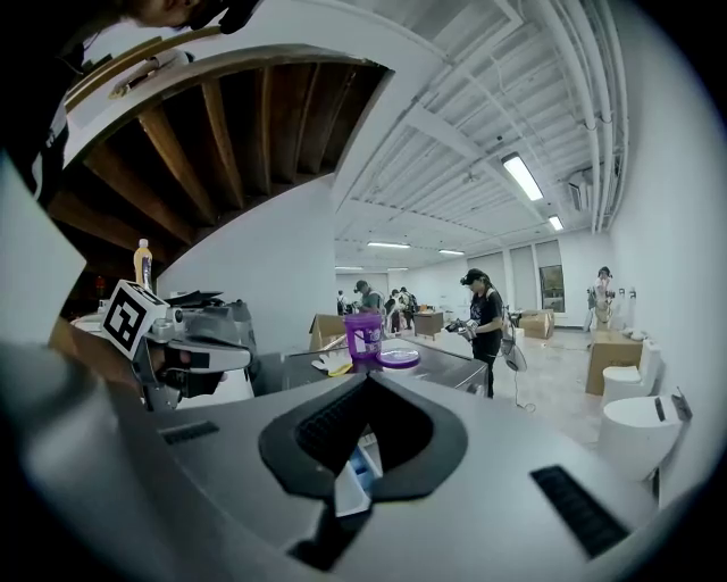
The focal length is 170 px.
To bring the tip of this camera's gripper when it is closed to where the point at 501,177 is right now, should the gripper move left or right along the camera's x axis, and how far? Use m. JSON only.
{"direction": "right", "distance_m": 1.652}

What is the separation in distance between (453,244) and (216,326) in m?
5.198

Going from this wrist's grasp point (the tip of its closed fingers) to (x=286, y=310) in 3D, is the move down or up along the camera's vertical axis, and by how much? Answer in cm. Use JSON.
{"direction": "down", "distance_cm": 14.9}

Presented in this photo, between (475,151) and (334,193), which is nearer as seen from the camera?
(475,151)

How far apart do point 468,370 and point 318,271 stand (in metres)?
1.555

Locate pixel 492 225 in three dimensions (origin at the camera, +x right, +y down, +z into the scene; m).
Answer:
(3.017, -1.546, 3.484)

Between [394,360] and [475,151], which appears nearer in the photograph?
[394,360]

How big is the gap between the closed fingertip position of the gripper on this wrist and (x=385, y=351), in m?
0.629

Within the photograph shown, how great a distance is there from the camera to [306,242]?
164.8 cm

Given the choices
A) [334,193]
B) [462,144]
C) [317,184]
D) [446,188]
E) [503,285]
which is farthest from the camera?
[503,285]

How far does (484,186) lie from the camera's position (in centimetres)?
211.9

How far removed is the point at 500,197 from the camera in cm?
233.0

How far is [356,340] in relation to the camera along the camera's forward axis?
646 mm

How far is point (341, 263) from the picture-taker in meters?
4.424

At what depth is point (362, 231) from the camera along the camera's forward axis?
12.626 ft

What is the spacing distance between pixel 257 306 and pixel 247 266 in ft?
1.227

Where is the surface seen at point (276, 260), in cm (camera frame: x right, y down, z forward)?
(-85.7, -27.1, 150.0)

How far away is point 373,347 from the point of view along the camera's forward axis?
64.8 centimetres

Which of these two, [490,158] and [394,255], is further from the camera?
[394,255]

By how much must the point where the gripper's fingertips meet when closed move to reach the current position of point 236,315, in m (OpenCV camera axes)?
(-0.820, 0.111, 0.824)

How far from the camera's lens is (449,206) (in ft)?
9.177

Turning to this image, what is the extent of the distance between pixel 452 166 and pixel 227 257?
2.681 m

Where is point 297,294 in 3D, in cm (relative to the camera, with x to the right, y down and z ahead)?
(-68.1, 5.2, 159.0)

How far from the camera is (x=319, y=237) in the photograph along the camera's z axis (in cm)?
172.3

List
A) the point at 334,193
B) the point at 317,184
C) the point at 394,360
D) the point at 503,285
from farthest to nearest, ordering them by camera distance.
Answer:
the point at 503,285 → the point at 334,193 → the point at 317,184 → the point at 394,360

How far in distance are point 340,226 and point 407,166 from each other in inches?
78.38

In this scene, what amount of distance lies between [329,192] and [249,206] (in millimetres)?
873
